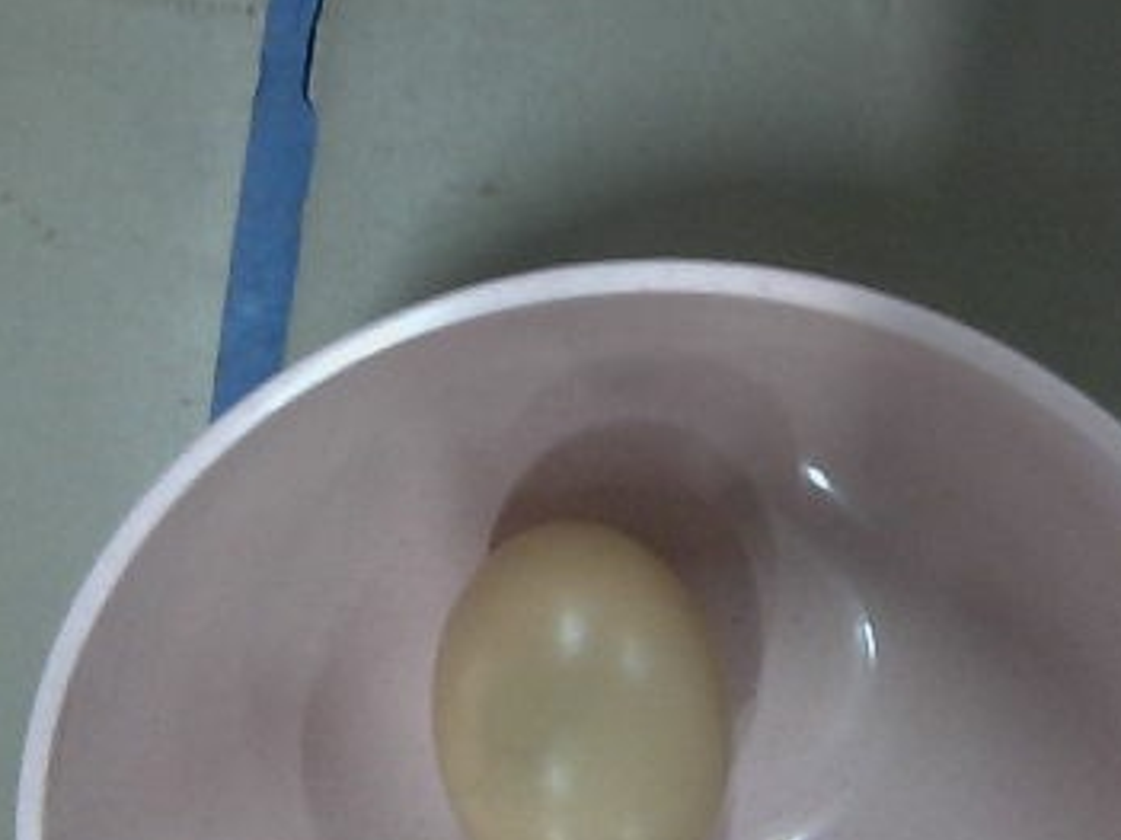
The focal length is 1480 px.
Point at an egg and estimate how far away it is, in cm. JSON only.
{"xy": [579, 681], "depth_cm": 20.0}
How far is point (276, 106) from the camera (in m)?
0.22
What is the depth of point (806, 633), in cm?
22.7
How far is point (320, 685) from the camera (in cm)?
21.7
